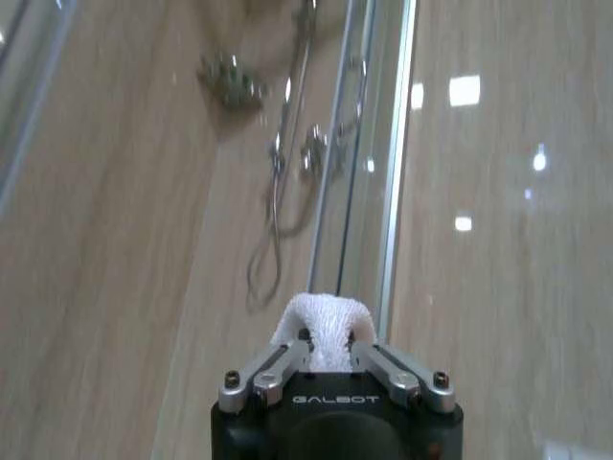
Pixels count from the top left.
Query: Do you think pixel column 592, row 383 or pixel column 505, row 203 is closer to the camera?
Result: pixel column 592, row 383
Query: Depth of pixel column 460, row 283 from the viewer? Answer in m. A rough figure will do. Just the number.
Result: 0.48
Query: What's the z-distance of pixel column 548, row 38 from the camera? Answer in m. A rough figure will do. Just the number.
Result: 0.54
Query: Estimate the distance that separates pixel column 543, row 84 and pixel column 505, row 203. Answer in m. A rough figure will do. Just the number.
Result: 0.18
Query: If I'm looking through this camera, how far away is pixel column 529, row 163? Answer in m. A rough figure will do. Just the number.
Result: 0.48
Query: distance from camera to pixel column 543, row 84? Answer in m. A rough figure will do. Just the number.
Result: 0.51
